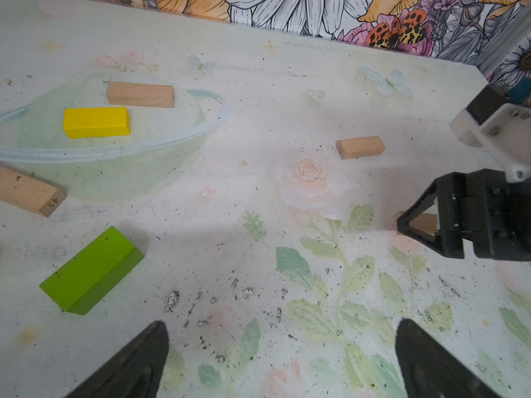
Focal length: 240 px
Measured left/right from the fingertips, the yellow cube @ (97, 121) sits 0.209m left.
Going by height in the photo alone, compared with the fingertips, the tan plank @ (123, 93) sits higher.
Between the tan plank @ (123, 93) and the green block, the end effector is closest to the green block.
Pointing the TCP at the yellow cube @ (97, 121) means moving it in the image up.
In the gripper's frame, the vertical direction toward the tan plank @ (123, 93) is up.
